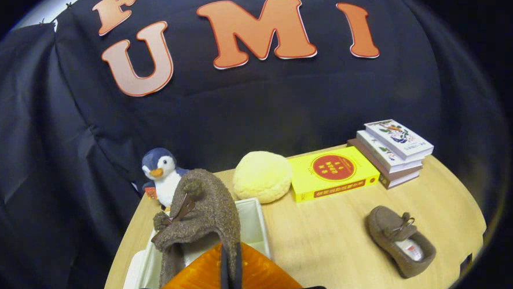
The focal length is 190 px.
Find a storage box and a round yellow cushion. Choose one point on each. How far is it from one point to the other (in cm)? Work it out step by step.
Storage box: at (143, 272), depth ~ 22.3 cm
Round yellow cushion: at (262, 179), depth ~ 46.4 cm
Difference in the image plane ~ 25.5 cm
Depth difference = 46.4 - 22.3 = 24.1 cm
Total distance = sqrt(difference in the image plane**2 + depth difference**2) = sqrt(25.5**2 + 24.1**2) = 35.1 cm
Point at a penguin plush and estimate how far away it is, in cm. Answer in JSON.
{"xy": [161, 170], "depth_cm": 50.6}
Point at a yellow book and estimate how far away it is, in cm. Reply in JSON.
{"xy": [333, 172], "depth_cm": 50.3}
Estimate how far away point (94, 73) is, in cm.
58.3
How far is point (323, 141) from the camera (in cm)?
71.5
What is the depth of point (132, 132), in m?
0.773
